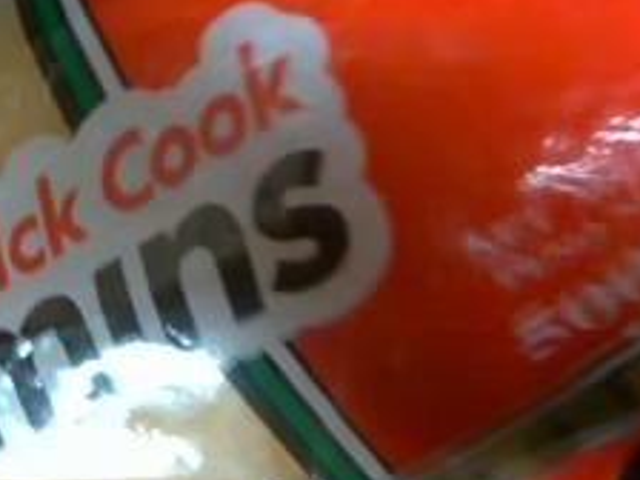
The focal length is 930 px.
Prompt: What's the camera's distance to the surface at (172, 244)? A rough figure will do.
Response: The camera is 0.08 metres from the surface at (172, 244).

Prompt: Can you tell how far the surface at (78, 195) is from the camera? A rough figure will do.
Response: It's roughly 0.08 metres from the lens.

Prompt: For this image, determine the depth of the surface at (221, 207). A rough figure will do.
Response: Roughly 0.08 metres from the viewpoint.

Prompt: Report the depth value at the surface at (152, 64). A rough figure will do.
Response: About 0.07 metres.

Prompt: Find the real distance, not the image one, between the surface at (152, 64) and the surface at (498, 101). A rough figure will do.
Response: roughly 0.03 metres

